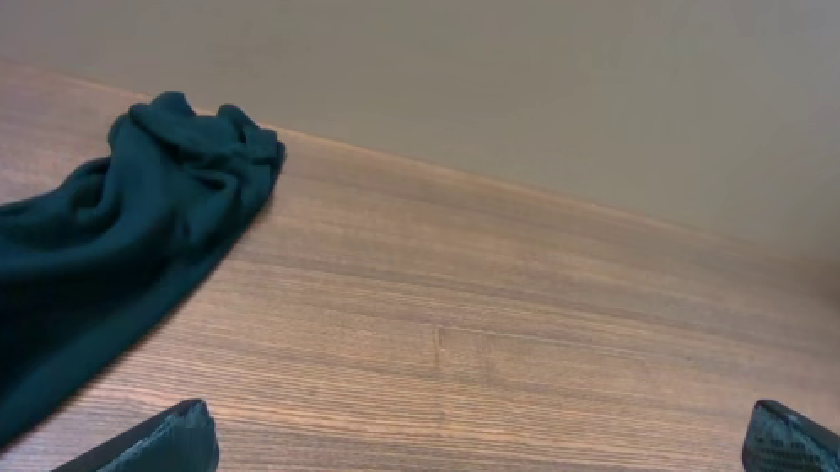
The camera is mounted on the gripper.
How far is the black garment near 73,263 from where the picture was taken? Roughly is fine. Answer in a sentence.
The image puts the black garment near 73,263 at a depth of 27 centimeters.
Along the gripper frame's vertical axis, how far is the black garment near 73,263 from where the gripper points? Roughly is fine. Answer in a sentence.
The up/down offset of the black garment near 73,263 from the tool axis, in the gripper's frame, is 6 centimeters down.
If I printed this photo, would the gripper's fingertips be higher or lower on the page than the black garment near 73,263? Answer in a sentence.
The gripper's fingertips are lower in the photo.
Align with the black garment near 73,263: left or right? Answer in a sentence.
The side of the gripper that the black garment near 73,263 is on is the left.
